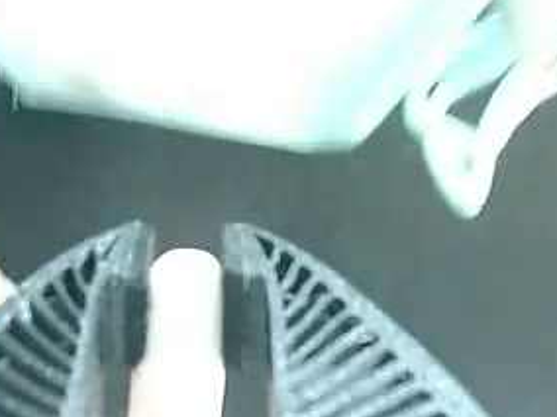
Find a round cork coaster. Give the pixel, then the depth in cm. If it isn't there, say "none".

none

how far away is the pale stick located at x=171, y=388 from the spot at pixel x=406, y=196
If it isn't there, say "none".

About 23.1 cm.

